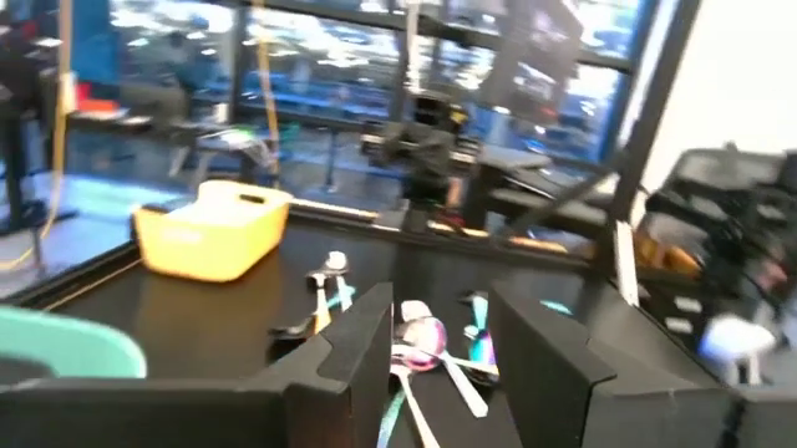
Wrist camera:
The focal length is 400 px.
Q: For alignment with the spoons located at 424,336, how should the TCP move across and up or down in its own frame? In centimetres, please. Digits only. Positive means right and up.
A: (1.1, -19.1)
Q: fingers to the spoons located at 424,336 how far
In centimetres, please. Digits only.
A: 31.9
